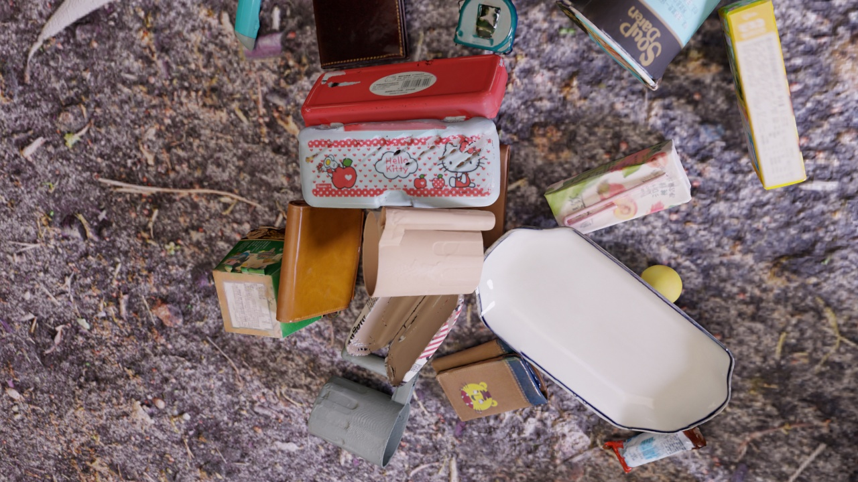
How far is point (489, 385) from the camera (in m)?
0.693
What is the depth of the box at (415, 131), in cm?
58.4
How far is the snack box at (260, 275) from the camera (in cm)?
71.7
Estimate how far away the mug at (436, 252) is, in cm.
58.9
